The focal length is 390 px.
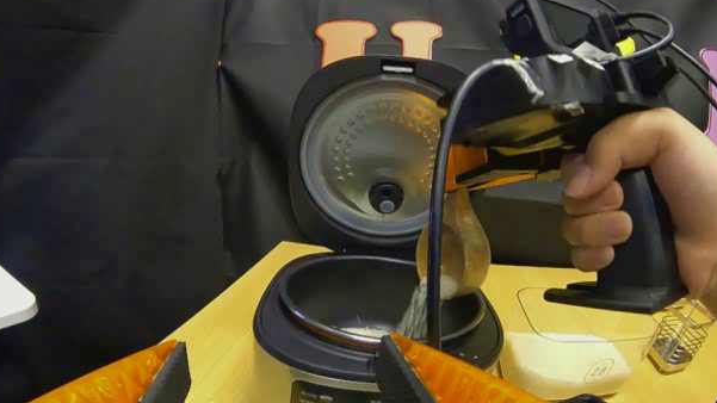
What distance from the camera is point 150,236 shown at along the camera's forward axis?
80.9 centimetres

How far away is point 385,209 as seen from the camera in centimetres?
40.6

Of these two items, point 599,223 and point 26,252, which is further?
point 26,252

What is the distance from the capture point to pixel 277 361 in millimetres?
229

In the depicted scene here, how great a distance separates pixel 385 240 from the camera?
410mm

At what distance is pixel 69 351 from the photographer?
65.8 cm

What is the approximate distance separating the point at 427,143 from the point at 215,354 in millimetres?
369

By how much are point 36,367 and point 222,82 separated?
97.4 cm

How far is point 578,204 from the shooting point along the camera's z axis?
0.182 metres

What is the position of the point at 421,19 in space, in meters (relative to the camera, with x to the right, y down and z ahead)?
(0.168, -0.480, 0.795)

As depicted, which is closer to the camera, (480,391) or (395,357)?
(480,391)

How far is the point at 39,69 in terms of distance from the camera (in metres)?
0.513

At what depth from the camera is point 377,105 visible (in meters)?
0.364

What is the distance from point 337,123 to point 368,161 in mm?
58

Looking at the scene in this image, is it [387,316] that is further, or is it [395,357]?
[387,316]

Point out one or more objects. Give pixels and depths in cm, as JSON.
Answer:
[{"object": "rice cooker", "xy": [362, 345], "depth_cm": 24.1}, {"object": "raised lid", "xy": [375, 155], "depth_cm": 39.8}]

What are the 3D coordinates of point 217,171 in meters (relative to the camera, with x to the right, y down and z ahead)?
(-0.361, -0.089, 0.924)

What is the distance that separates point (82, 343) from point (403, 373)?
3.114ft
